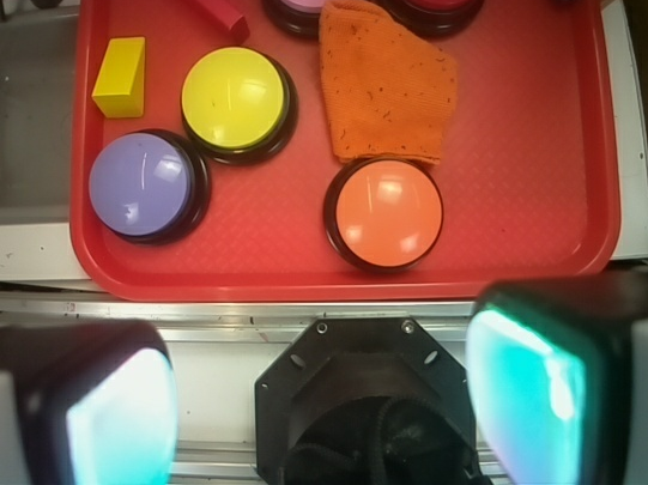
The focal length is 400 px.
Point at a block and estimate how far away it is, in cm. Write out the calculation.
Location: (120, 84)
Opposite edges: (97, 77), (144, 77)
Size in the image = 144 - 97 = 47 px
Real size ≈ 3.4 cm
Distance from the camera = focal length × real size / size in the image = 400 × 3.4 / 47 = 28.9 cm
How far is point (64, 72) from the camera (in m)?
0.335
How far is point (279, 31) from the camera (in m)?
0.312
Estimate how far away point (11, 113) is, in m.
0.331
